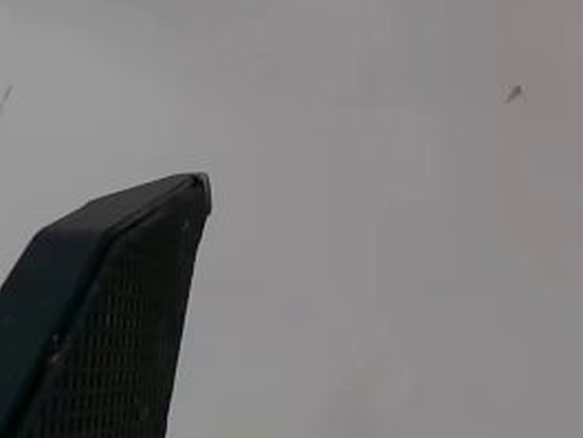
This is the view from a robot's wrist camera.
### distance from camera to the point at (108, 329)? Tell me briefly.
The point at (108, 329) lies at roughly 7.6 centimeters from the camera.

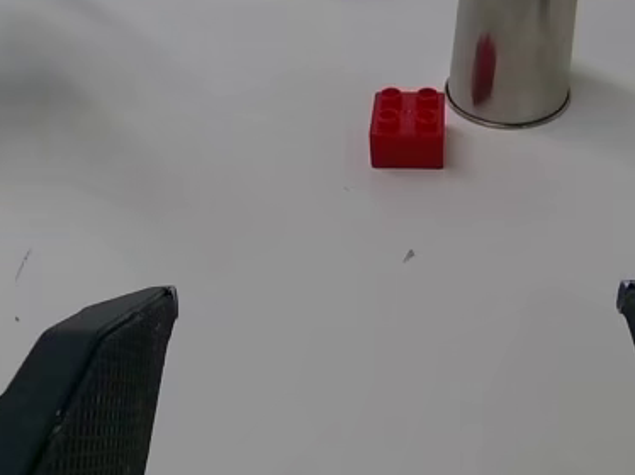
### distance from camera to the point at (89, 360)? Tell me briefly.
The point at (89, 360) lies at roughly 7.3 centimeters from the camera.

